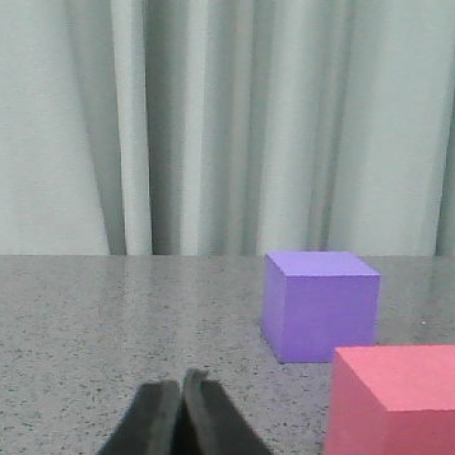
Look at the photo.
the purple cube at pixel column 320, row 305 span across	8 cm
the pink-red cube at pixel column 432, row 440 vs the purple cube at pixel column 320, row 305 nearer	the pink-red cube
